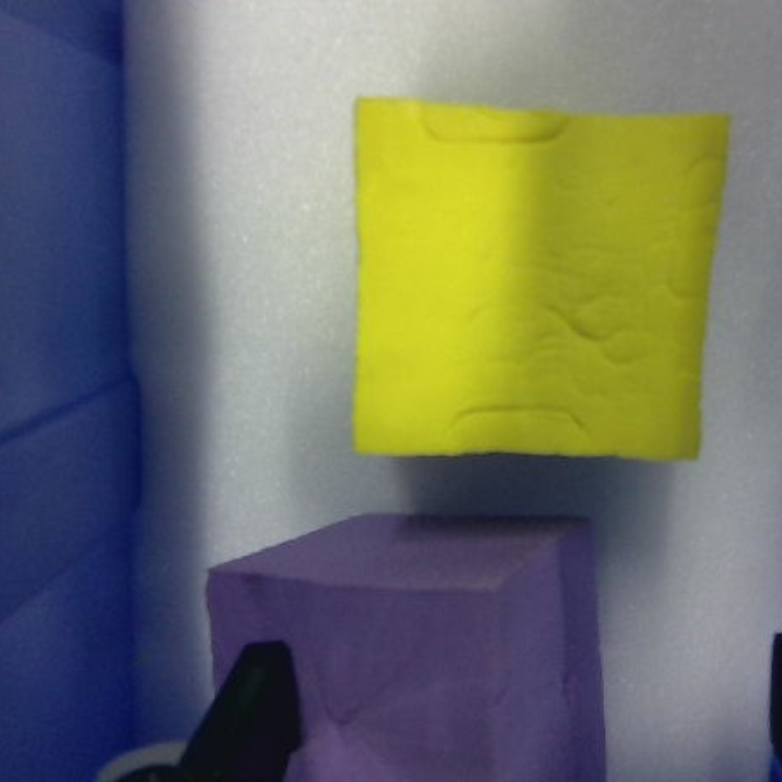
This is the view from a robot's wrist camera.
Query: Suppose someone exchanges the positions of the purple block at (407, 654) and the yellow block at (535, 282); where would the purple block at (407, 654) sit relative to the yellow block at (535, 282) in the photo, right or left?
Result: right
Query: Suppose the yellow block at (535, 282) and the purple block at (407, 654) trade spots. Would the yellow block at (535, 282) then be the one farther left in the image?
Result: yes
